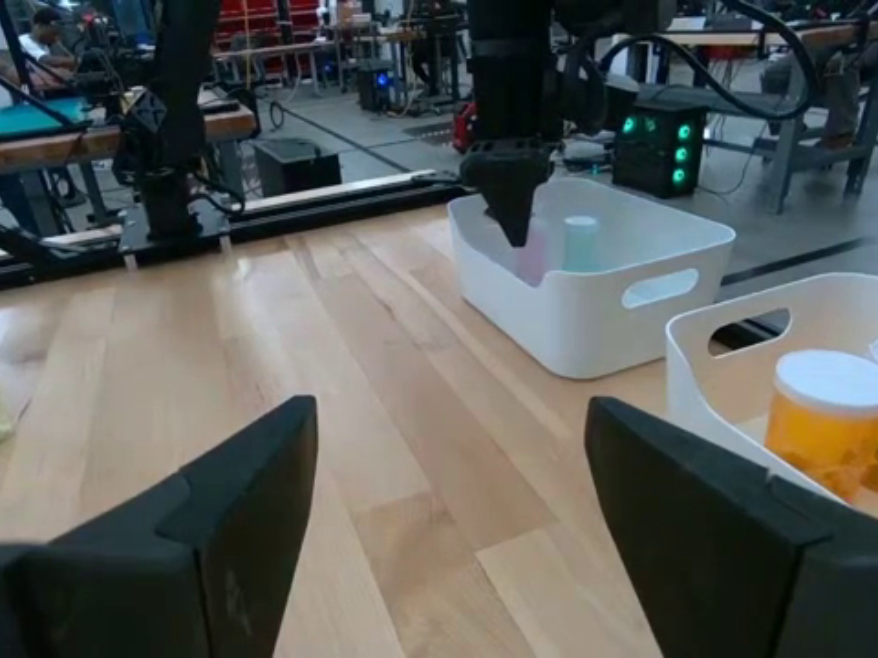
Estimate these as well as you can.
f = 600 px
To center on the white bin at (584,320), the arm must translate right.
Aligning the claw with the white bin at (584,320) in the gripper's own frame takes 10.6 cm to the right and 6.9 cm down.
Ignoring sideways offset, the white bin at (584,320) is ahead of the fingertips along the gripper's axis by 25.5 cm.
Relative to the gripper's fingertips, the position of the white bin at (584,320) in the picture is higher.
